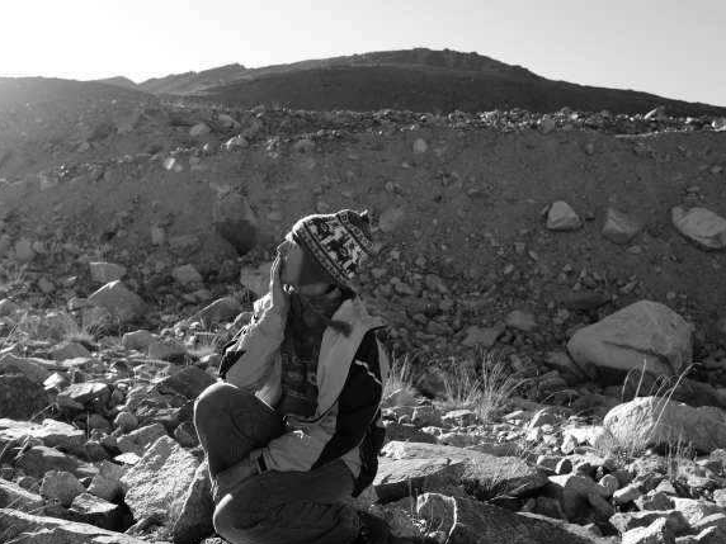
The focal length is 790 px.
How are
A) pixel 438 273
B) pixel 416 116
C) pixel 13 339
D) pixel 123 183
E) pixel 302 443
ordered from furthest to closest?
pixel 416 116
pixel 123 183
pixel 438 273
pixel 13 339
pixel 302 443

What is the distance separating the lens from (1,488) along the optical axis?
2858mm

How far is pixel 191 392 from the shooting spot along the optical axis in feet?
14.3

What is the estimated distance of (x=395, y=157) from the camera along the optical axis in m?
8.95

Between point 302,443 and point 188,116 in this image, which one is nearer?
point 302,443

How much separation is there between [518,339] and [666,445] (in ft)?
10.6

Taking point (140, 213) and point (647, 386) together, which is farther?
point (140, 213)

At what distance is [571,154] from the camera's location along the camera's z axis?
8878mm

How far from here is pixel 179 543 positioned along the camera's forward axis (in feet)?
9.26

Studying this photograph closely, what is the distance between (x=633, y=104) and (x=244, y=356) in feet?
126

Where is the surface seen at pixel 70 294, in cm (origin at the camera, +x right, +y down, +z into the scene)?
(-286, 22, 774)

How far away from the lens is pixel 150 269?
8.16 meters

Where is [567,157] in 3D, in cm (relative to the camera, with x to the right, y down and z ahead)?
(230, -128, 885)

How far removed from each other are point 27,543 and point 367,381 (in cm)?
123

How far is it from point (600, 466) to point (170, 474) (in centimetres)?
193

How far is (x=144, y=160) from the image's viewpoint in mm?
9669

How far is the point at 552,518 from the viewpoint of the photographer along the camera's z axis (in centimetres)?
306

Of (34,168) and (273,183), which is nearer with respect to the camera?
(273,183)

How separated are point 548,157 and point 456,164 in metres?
1.04

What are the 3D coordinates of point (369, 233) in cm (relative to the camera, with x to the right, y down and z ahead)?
(2, -13, 273)

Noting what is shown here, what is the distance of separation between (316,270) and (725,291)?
6399mm

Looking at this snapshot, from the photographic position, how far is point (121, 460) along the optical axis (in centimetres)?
359

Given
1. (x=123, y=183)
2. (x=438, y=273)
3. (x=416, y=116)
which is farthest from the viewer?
(x=416, y=116)
